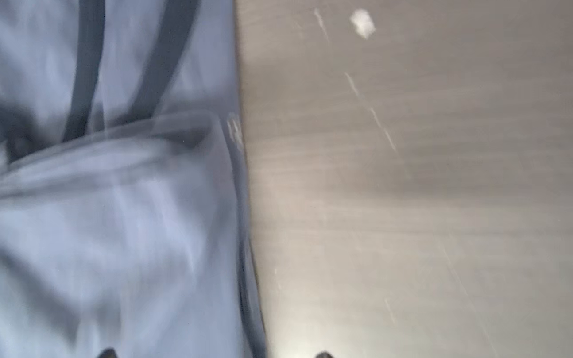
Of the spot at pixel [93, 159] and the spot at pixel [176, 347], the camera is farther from the spot at pixel [176, 347].
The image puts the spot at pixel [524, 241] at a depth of 144 mm.
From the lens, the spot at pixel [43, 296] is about 140 mm away.
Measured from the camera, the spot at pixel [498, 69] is 144 mm away.
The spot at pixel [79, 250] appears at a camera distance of 138 mm.
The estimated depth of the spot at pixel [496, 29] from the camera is 144 mm.
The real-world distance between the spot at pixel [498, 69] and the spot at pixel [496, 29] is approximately 15 mm.
